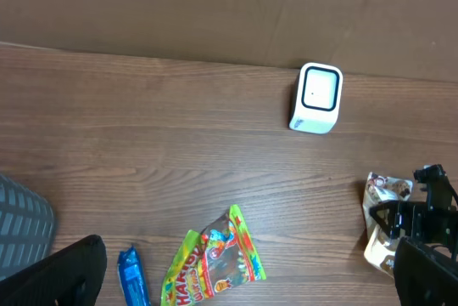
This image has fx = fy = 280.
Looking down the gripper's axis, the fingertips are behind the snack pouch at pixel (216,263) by 25.1 centimetres.
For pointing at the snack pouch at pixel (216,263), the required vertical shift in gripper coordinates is down.
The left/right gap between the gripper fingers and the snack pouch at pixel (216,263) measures 5.1 centimetres left.
